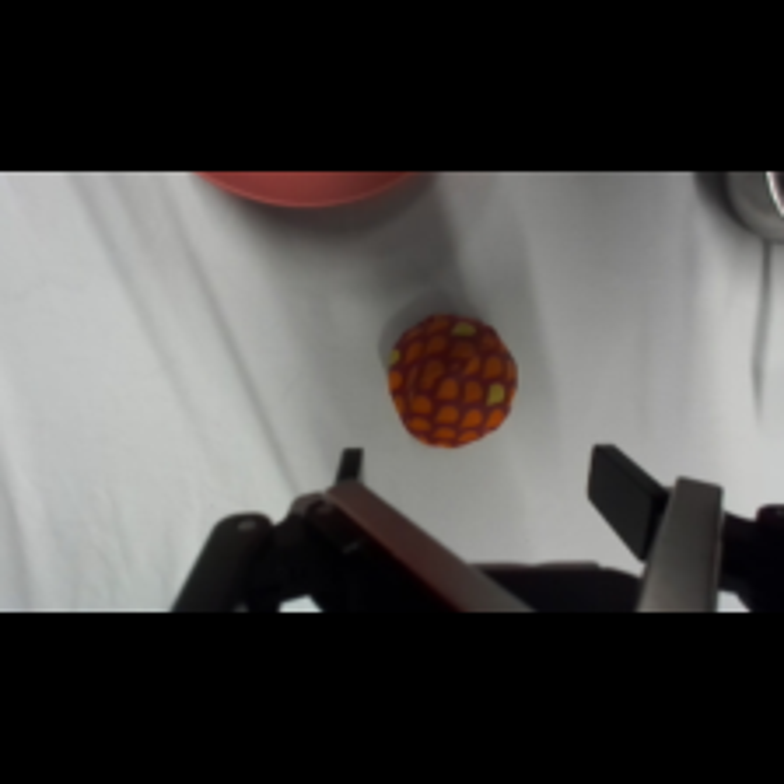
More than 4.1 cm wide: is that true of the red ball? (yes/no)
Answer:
Yes
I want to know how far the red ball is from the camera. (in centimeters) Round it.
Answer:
Depth: 22 cm.
